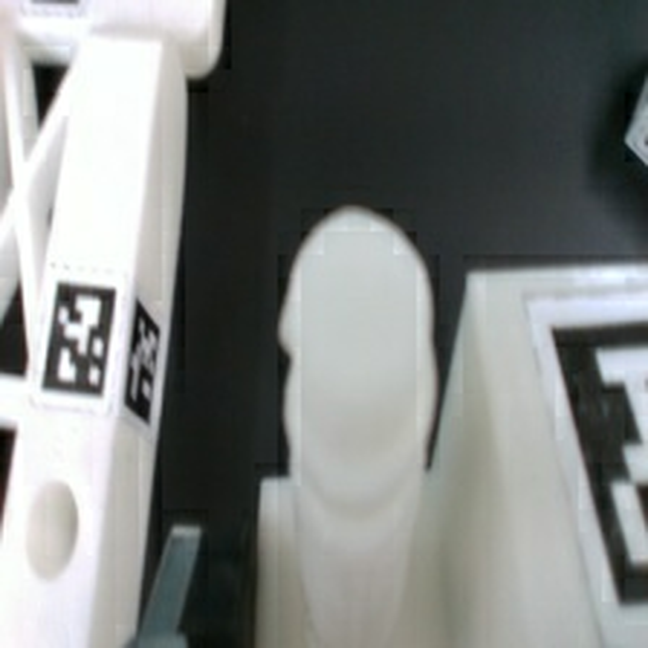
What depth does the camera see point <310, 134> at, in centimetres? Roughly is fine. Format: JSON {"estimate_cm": 19}
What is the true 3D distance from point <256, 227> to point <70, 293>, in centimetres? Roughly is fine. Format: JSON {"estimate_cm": 7}
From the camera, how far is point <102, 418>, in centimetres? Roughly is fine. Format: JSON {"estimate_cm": 14}
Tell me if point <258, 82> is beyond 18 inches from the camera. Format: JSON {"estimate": false}
